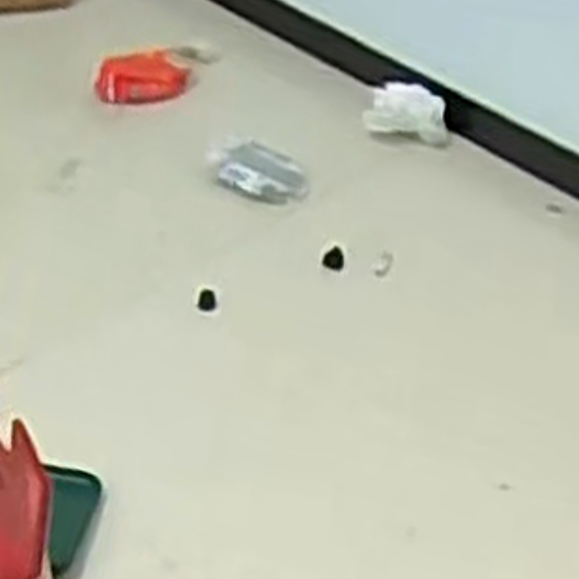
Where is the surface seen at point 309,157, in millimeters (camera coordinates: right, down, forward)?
(21, -140, 1434)

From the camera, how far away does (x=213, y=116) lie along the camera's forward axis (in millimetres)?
1440

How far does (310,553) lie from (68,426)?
0.232 m

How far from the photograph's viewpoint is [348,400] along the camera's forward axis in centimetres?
120.3

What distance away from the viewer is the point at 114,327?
1241mm

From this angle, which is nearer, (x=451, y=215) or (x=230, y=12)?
(x=451, y=215)

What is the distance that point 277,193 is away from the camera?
4.589ft

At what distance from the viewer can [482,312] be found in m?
1.325

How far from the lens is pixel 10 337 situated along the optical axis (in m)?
1.210

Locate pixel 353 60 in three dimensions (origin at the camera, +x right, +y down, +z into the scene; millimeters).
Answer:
(76, -268, 1586)

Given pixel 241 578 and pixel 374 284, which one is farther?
pixel 374 284

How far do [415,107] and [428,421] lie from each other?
44.1 centimetres

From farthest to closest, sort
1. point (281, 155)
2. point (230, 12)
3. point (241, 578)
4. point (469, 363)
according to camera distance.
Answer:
point (230, 12) → point (281, 155) → point (469, 363) → point (241, 578)

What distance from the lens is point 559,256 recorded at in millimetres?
1396

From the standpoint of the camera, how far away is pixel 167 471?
1.113 m

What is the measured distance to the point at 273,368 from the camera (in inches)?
47.53

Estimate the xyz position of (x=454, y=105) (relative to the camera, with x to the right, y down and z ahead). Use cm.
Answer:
(18.5, -20.5, 150.9)

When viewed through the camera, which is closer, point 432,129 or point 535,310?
point 535,310

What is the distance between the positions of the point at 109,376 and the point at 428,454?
11.46 inches

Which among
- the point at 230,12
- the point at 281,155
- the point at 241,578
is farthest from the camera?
the point at 230,12

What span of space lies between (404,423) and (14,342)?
0.358 meters

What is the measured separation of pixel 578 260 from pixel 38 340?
563mm

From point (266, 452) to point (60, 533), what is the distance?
190 millimetres
